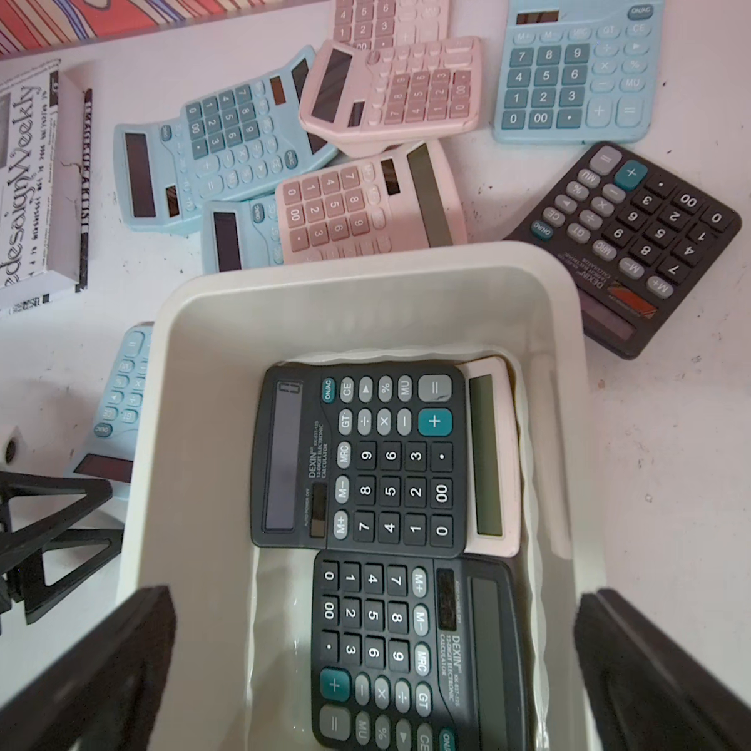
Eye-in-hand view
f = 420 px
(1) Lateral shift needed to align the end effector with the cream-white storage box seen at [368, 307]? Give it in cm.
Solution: 1.0 centimetres left.
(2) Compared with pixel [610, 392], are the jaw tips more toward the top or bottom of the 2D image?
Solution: Bottom.
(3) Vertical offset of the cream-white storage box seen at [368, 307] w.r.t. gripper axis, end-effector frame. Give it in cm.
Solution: 1.3 centimetres up.
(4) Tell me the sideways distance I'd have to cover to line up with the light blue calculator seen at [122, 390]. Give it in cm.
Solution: 23.9 centimetres left.
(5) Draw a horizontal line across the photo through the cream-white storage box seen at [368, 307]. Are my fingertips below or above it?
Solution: Below.
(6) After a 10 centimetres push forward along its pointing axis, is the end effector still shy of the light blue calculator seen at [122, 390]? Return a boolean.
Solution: True
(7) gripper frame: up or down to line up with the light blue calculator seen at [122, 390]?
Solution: Down.
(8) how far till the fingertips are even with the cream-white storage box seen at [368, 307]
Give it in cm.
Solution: 16.6 centimetres.
